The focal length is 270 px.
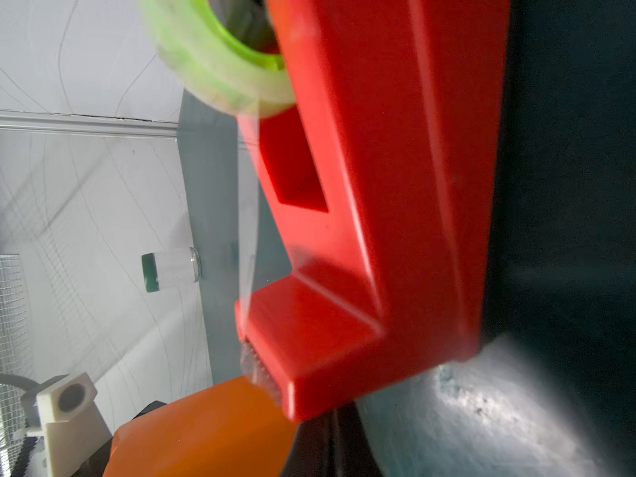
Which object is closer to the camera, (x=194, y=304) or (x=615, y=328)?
(x=615, y=328)

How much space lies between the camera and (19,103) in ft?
1.85

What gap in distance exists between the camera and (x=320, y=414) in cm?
7.0

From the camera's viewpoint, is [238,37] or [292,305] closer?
[238,37]

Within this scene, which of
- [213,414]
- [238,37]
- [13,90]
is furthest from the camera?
[13,90]

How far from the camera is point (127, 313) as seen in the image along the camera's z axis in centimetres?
69.3

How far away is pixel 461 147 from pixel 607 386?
68 millimetres

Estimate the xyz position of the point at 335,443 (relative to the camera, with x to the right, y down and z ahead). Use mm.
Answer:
(4, 44, 63)

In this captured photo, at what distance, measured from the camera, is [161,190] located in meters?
0.74

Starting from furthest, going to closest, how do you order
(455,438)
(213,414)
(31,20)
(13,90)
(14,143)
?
(14,143), (13,90), (31,20), (213,414), (455,438)

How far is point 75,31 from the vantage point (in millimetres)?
414

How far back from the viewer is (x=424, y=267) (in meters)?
0.07

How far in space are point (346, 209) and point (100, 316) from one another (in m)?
0.82

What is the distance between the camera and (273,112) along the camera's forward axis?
2.70 inches

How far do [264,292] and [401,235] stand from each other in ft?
0.17

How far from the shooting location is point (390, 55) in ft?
0.16

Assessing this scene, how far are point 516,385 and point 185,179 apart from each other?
2.588 ft

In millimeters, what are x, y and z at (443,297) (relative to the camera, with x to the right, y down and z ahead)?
(34, 15, 70)

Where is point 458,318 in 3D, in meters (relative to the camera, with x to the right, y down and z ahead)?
(0.040, 0.021, 0.075)

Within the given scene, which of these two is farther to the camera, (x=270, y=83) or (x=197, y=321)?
(x=197, y=321)

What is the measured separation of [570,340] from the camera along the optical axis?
70mm

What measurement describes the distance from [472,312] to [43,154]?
0.89m

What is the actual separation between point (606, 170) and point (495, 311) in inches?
1.84
